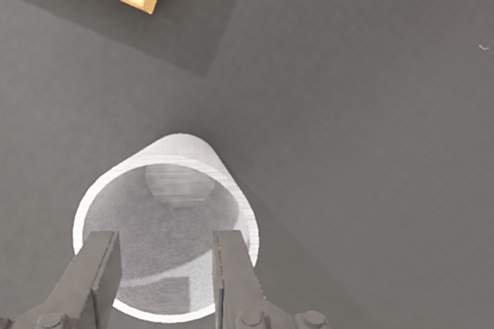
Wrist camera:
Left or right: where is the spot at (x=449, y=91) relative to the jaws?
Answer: right
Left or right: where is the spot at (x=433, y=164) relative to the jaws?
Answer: right
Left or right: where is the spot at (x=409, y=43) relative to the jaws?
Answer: right
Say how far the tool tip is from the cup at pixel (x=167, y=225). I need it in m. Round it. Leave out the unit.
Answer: 0.07
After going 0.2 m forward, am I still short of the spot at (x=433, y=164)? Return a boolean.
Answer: false
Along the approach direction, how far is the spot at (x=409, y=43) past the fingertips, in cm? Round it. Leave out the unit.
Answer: 9
